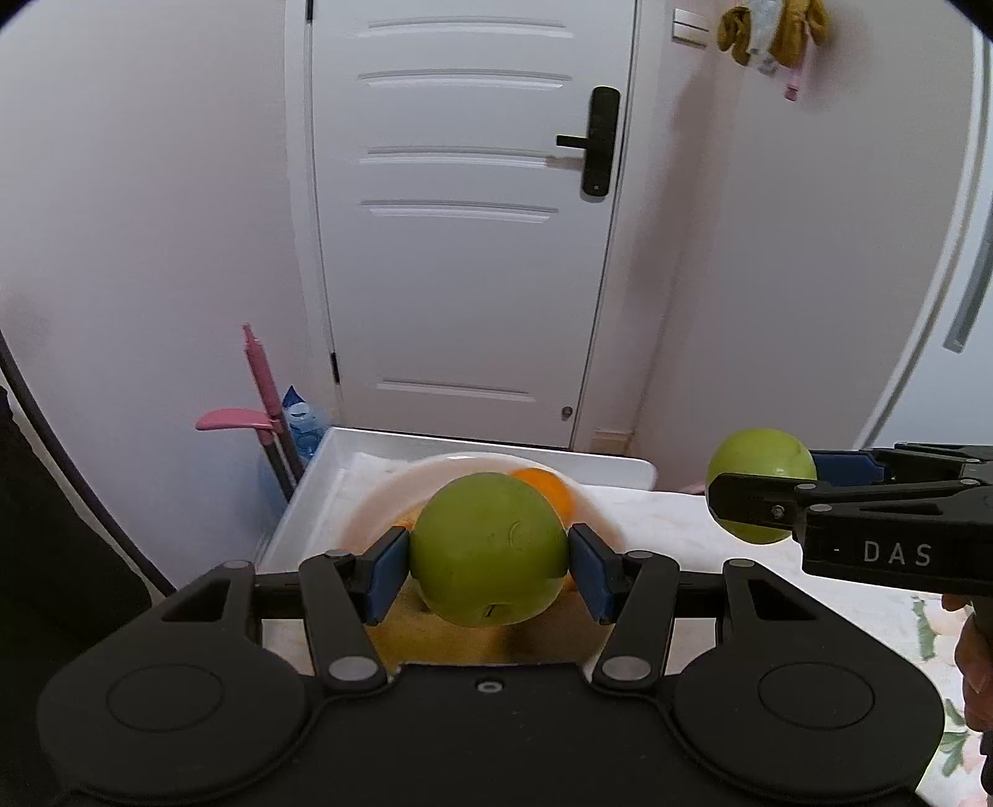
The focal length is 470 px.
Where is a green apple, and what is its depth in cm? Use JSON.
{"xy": [488, 542], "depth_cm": 13.0}
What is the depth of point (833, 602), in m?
0.292
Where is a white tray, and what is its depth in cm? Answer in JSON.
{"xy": [311, 505], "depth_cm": 32.3}
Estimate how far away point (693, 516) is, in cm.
36.0
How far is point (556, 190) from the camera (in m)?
0.992
